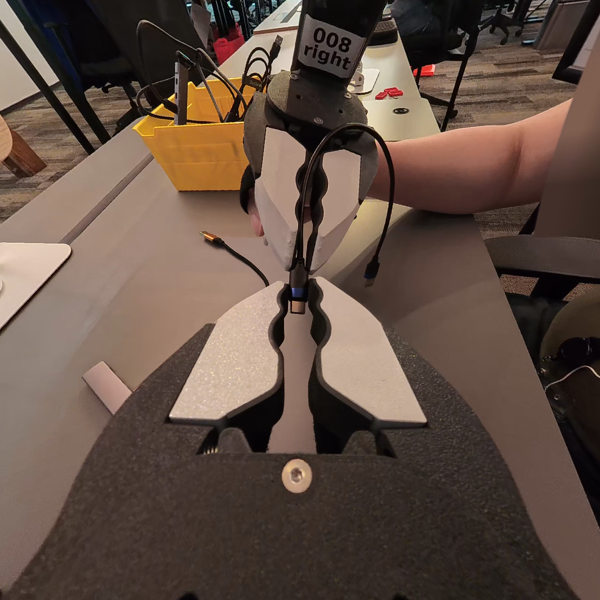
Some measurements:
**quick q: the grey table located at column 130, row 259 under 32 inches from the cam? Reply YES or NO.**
YES.

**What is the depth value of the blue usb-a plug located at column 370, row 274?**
10.7 inches.

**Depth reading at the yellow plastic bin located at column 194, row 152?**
14.7 inches.

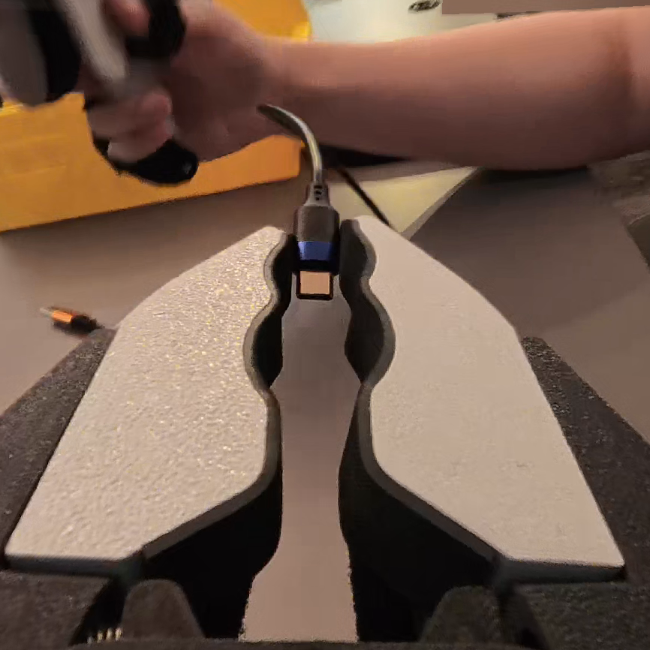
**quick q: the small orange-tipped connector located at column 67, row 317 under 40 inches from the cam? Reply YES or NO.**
YES.

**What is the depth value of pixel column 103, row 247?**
17.7 inches.

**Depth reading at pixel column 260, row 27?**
21.5 inches.

